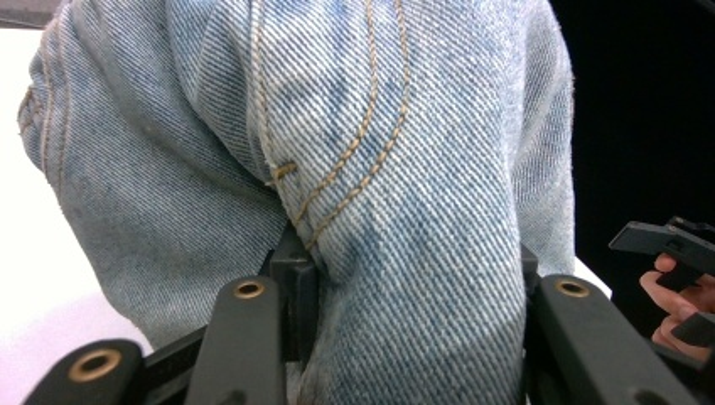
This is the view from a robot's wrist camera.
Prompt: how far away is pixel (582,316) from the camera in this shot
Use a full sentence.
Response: The distance between the camera and pixel (582,316) comes out to 0.064m.

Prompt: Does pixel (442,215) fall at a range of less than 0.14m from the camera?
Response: yes

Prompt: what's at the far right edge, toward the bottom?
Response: a hand holding a dark device

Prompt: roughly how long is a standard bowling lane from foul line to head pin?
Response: about 60 feet

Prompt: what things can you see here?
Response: denim clothing, dark gripper parts, a hand, a white surface

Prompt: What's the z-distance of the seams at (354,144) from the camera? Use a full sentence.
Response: The z-distance from the camera to the seams at (354,144) is 0.073m.

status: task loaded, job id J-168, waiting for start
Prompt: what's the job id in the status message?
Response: the job id is J-168.

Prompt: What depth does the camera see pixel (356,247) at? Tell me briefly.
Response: The depth of pixel (356,247) is 0.072m.

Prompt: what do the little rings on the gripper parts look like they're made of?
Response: they look like they're made of brass-colored metal.

